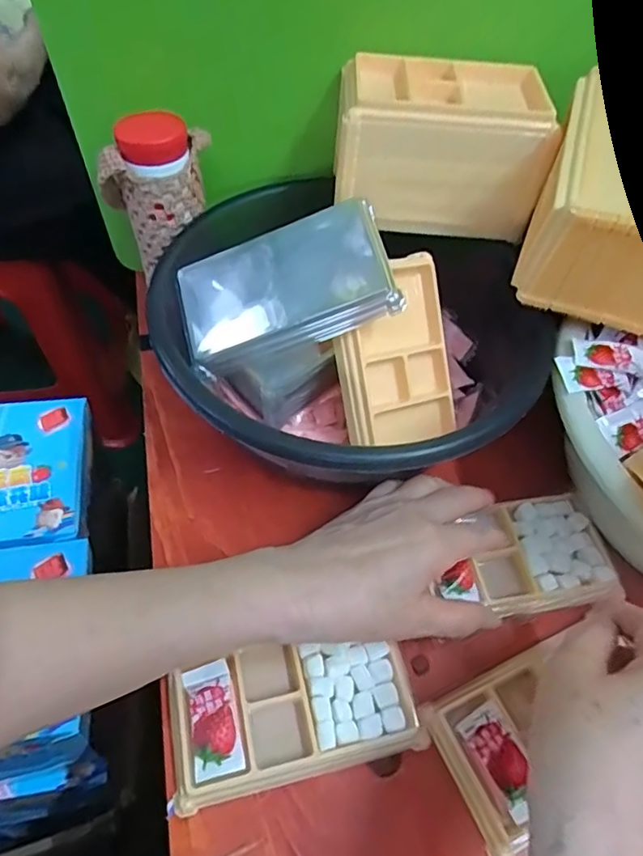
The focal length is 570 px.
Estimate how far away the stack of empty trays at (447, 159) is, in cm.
40.6
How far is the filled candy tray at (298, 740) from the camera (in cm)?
31.8
